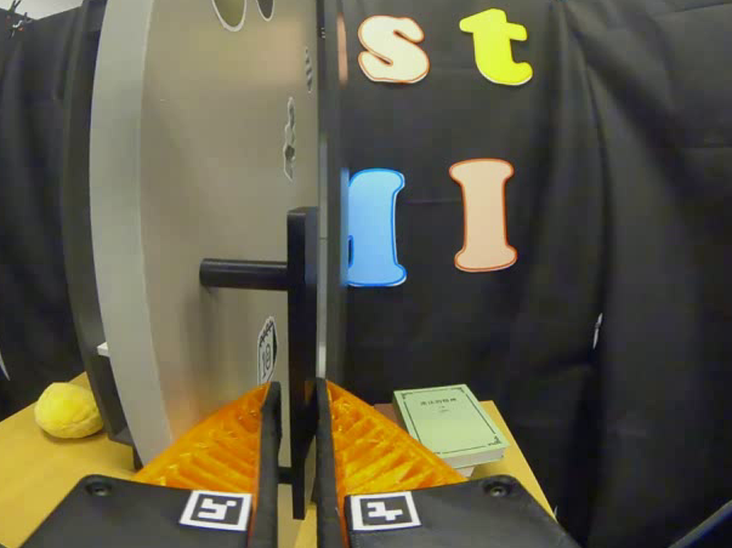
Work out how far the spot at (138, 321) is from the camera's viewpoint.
Roughly 87 mm from the viewpoint.
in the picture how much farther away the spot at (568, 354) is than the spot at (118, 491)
Roughly 798 mm farther from the camera.
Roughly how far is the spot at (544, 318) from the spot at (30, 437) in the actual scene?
roughly 1145 mm
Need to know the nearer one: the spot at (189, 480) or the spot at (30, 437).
Going with the spot at (189, 480).
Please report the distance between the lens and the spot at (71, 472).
Approximately 440 mm.
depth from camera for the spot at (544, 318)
It's about 866 mm away.
